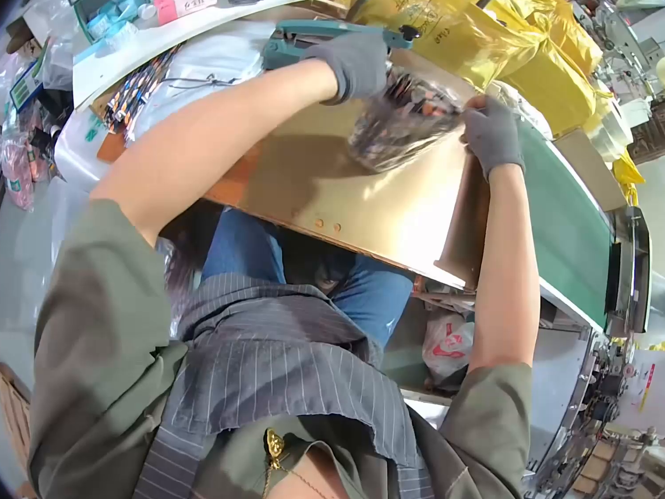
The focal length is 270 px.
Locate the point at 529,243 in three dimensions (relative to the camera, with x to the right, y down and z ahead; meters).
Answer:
(0.208, -0.007, 0.232)

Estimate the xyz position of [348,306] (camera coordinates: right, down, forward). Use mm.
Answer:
(32, 114, 531)

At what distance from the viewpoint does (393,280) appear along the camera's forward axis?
0.554 meters

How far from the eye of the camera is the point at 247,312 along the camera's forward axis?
409 mm

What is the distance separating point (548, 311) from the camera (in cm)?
59.8

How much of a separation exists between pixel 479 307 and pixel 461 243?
292 millimetres

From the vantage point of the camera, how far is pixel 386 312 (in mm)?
534

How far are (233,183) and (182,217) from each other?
0.577 meters

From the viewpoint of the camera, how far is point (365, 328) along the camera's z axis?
50.9cm

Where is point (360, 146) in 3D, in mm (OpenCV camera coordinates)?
(48, -180, 447)

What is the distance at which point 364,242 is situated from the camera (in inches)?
25.63

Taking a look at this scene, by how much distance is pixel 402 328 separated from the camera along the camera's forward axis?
116.2 cm

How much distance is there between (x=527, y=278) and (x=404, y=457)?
211 mm

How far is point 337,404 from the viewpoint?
154mm

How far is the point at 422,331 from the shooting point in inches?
42.96

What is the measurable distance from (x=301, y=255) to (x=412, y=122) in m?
0.769

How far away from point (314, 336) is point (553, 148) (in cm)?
79.0

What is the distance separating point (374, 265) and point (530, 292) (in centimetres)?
35.9
